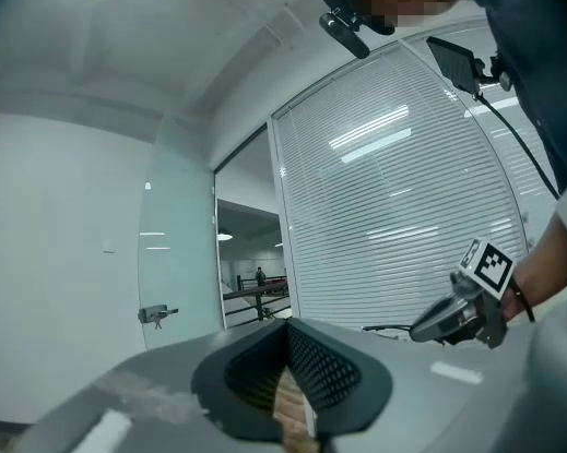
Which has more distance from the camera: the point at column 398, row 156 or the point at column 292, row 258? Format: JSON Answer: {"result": "point at column 292, row 258"}
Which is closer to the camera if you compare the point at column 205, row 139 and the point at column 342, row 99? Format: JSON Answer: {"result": "point at column 342, row 99"}
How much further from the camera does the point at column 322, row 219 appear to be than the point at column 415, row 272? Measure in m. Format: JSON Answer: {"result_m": 0.297}
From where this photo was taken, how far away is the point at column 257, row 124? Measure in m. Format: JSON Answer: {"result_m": 1.257}
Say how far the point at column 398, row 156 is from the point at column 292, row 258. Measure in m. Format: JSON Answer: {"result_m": 0.752}
